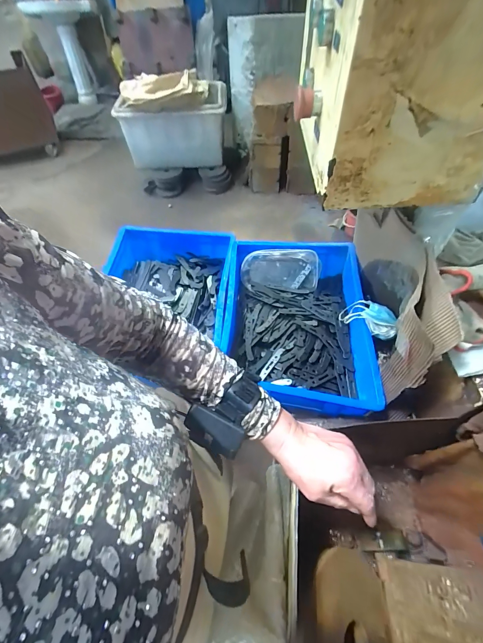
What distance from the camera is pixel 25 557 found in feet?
0.45

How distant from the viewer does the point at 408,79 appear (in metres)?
0.29

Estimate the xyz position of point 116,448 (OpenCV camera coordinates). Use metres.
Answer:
(-0.076, 0.078, 0.184)

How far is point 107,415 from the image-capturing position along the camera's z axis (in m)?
0.19

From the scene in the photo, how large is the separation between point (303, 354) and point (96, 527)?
21.67 inches

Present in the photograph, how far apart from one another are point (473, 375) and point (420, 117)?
0.33 m

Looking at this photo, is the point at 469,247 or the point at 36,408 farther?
the point at 469,247

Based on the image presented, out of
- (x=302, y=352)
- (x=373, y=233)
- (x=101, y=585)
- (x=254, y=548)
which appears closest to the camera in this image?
(x=101, y=585)

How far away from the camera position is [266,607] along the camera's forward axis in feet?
1.31

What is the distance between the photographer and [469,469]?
0.39 meters

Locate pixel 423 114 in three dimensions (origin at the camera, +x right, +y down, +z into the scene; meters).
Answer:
(0.187, -0.212, 0.311)

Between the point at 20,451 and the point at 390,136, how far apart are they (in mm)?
419

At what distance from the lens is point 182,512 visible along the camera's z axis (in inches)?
7.85

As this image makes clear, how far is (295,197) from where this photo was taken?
2.21 metres

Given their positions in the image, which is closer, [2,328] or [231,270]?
[2,328]

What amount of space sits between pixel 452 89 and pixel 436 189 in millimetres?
110

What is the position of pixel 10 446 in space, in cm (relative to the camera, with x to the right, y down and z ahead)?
(-11.3, 6.2, 14.7)

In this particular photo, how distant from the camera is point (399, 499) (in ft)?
1.73

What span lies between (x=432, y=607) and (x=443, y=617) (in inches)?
0.55

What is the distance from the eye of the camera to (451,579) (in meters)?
0.35

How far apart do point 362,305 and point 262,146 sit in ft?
5.65

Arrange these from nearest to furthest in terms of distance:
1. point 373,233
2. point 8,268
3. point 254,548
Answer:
point 8,268 < point 254,548 < point 373,233

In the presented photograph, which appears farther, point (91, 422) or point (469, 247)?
point (469, 247)
